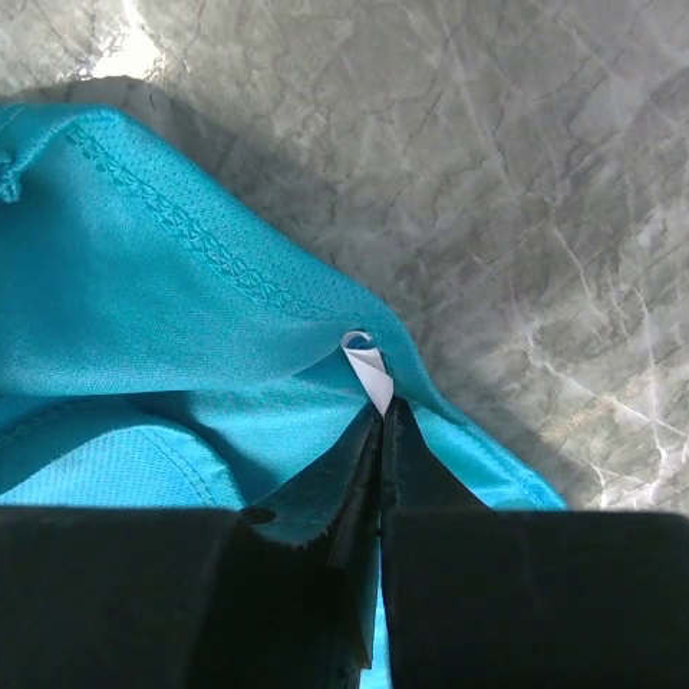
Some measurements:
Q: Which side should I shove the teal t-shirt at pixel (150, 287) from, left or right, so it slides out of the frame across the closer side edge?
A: right
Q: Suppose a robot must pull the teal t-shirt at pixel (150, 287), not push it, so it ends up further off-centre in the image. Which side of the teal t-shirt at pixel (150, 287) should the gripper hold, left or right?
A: left
